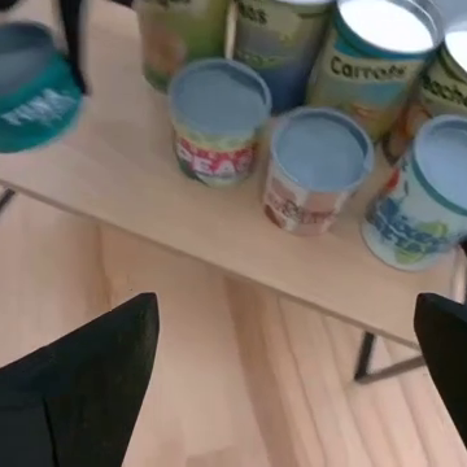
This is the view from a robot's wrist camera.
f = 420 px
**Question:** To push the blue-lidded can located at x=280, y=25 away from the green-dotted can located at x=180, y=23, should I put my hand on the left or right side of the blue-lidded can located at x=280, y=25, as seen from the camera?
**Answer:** Left.

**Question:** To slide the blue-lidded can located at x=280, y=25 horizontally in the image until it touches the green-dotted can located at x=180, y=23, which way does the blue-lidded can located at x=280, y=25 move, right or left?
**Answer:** Left.

